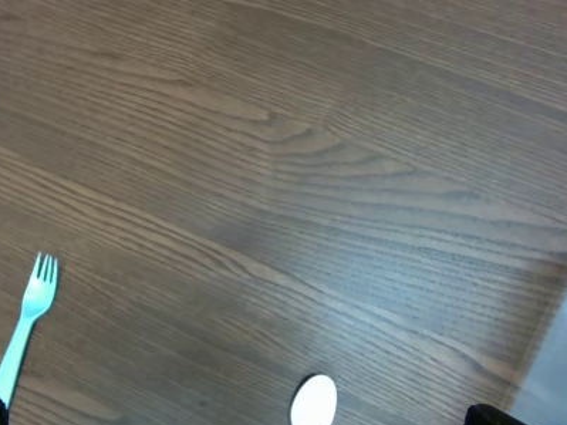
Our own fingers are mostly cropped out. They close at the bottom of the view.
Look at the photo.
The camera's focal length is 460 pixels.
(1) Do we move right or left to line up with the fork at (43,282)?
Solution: Left
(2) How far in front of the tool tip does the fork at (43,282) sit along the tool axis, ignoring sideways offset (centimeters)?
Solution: Roughly 26.9 centimeters
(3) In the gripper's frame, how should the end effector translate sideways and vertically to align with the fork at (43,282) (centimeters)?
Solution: Left 16.6 centimeters, down 11.8 centimeters
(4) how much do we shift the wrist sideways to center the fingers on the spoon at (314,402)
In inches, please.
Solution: Right 2.3 inches
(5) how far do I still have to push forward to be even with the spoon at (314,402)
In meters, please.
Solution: Roughly 0.205 meters
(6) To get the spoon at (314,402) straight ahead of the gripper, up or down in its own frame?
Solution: Down
